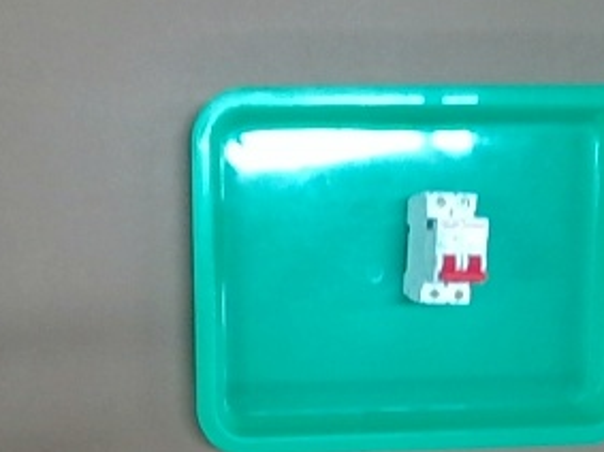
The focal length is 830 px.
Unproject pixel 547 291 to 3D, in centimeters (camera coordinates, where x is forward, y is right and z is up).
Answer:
(65.7, 18.5, -5.1)

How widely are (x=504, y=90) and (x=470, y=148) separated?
4.8cm

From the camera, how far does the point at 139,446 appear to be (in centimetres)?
60.3

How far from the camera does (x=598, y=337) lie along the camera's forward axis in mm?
658

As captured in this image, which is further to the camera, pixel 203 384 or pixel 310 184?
pixel 310 184

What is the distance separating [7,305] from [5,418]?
0.09 metres

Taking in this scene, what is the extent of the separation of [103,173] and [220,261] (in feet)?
0.35

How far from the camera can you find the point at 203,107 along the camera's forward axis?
0.61m

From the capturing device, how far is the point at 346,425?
2.019ft

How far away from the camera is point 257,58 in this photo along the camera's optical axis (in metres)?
0.61

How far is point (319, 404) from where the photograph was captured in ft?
2.06

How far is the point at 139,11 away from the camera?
1.965ft

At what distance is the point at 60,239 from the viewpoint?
590mm

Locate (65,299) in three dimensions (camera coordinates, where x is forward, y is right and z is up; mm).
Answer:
(591, -174, -53)

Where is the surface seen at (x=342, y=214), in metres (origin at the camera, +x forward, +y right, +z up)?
(0.628, 0.029, 0.008)

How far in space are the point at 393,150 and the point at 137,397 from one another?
265mm

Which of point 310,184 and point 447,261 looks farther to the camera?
point 310,184

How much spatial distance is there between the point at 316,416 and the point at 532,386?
17.1 cm

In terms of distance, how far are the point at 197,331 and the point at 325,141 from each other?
16.8 centimetres

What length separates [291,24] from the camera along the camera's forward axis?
619mm
